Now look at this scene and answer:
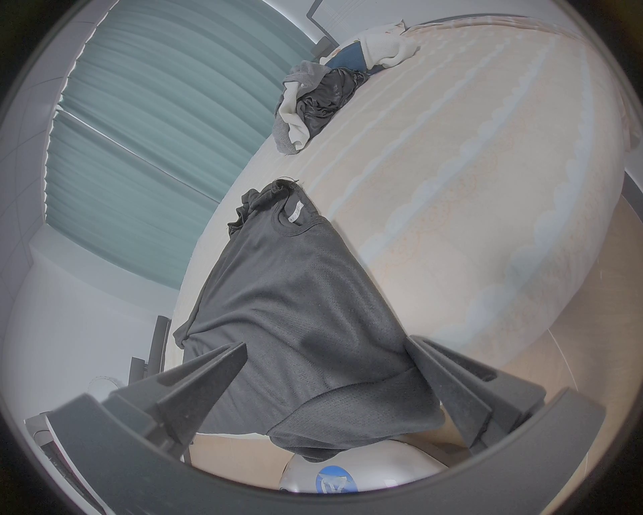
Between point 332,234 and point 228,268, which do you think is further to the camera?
point 228,268

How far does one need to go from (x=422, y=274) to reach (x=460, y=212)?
46 millimetres

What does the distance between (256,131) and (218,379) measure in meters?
1.745

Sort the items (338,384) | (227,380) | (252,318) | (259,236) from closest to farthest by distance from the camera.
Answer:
(227,380) → (338,384) → (252,318) → (259,236)

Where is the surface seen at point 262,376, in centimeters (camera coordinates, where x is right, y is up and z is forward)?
(-5.7, -11.5, 14.3)

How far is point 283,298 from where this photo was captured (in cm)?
16.8

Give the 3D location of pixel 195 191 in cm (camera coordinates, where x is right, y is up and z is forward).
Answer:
(-123.9, 65.0, 142.2)

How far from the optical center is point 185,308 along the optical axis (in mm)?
619

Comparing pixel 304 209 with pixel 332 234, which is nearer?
pixel 332 234

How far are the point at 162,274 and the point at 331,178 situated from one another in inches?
109.45

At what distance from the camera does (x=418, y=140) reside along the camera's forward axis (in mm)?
131

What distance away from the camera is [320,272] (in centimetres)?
14.2

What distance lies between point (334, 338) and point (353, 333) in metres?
0.015

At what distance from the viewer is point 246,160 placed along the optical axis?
55.32 inches

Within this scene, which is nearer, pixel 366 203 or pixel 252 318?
pixel 366 203

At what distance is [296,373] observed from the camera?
119mm

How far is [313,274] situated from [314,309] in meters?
0.031

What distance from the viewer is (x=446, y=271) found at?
8.3 centimetres

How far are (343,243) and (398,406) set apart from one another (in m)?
0.119

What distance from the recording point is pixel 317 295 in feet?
0.444

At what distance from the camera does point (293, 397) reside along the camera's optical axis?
0.110 metres

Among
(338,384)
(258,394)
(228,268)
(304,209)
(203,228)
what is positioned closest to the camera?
(338,384)

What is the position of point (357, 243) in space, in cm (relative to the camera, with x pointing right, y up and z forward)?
(2.9, 1.1, 13.6)
